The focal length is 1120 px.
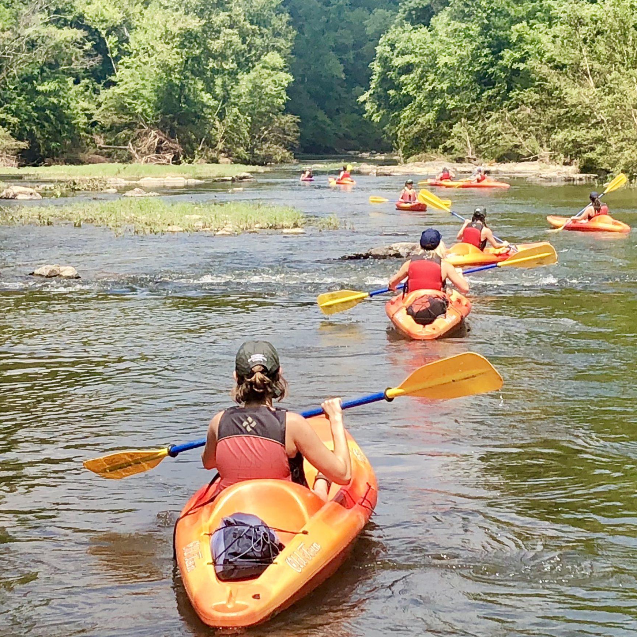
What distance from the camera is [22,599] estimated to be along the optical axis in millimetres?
4624

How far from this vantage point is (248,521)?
4.48m

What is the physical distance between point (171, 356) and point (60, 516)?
4.06 metres

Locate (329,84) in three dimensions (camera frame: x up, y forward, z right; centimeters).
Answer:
(1496, 7210, 71)

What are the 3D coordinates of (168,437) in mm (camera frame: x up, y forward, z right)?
(-752, 7077, -949)

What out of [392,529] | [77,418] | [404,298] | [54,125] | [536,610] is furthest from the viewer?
[54,125]

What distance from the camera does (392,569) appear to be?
4899 millimetres

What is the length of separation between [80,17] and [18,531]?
51.1 metres

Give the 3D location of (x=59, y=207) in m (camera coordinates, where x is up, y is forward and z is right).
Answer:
(2.44, 24.63, -5.67)

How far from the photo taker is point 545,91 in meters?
42.6

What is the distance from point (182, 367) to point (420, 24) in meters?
53.7

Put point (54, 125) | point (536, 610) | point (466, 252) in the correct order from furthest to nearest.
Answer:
point (54, 125)
point (466, 252)
point (536, 610)

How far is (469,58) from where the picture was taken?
47521mm

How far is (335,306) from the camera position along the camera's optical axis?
11199 millimetres

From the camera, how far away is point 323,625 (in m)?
4.31

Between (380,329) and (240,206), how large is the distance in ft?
37.6

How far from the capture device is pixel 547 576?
4.77 m

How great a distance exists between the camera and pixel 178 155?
160ft

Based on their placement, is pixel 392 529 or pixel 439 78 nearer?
pixel 392 529

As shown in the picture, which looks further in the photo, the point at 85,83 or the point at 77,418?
the point at 85,83

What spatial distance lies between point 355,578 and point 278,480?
0.54 meters

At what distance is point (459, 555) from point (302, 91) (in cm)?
6772

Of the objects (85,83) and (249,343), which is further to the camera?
(85,83)
